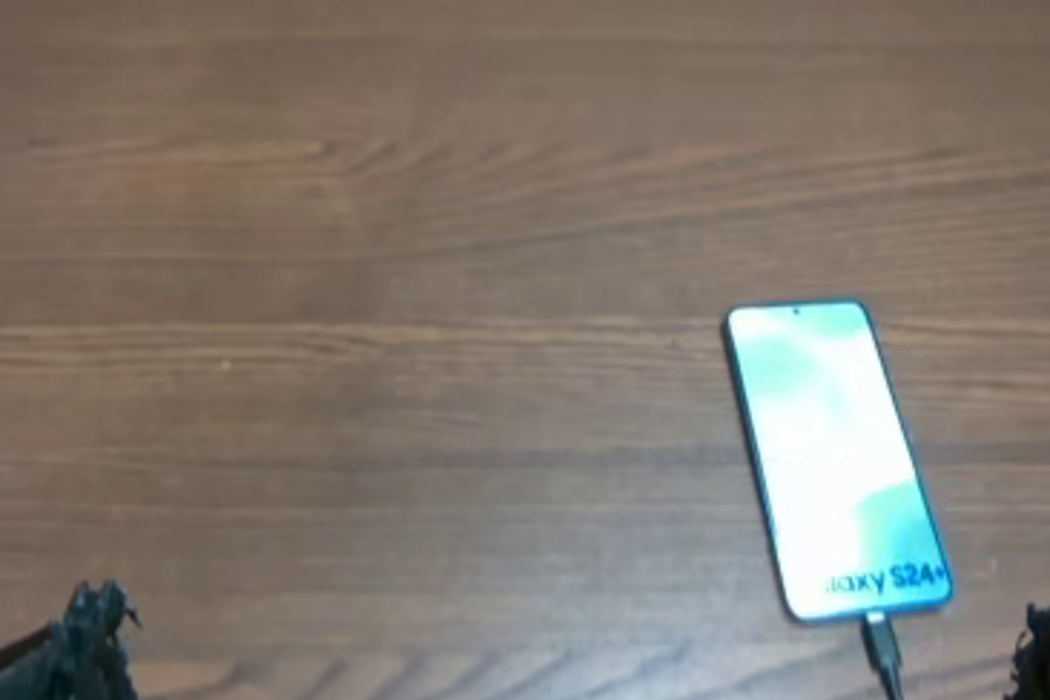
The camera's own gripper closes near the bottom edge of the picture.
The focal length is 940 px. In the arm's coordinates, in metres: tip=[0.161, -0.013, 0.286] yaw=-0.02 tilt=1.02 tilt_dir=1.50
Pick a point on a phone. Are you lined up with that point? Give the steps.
Phone: pixel (856, 546)
Where the gripper would land if it went straight down: below the image
Offset right in the image ≈ 0.150 m
Offset up in the image ≈ 0.122 m
Image right, in the arm's axes = (cos(yaw), sin(yaw)) = (cos(-0.02), sin(-0.02)) = (1.000, -0.020)
Image up, in the arm's axes = (-sin(yaw), cos(yaw)) = (0.020, 1.000)
Move = offset right · image right + offset up · image up = 0.150 · (1.000, -0.020) + 0.122 · (0.020, 1.000) = (0.152, 0.119) m
New position = tip + move = (0.161, -0.013) + (0.152, 0.119) = (0.313, 0.106) m
Length of the move = √(0.152² + 0.119²) = 0.193 m
Lined up (within 0.02 m)? 0.193 ≥ 0.02, so no
